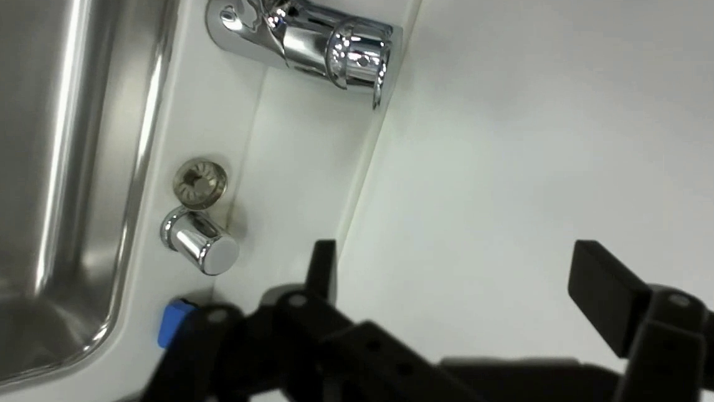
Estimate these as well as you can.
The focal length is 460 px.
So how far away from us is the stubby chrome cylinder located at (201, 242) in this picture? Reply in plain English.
Roughly 44.1 centimeters from the viewpoint.

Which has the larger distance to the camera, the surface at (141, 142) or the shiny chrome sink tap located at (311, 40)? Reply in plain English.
The surface at (141, 142) is the more distant one.

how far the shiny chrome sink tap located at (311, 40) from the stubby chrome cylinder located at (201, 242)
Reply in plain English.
It comes to 22.2 centimeters.

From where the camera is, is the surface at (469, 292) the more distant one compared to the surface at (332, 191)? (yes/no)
No.

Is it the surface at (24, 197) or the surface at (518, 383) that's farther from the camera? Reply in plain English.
The more distant is the surface at (24, 197).

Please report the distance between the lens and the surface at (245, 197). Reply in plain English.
50.3 centimeters, roughly.

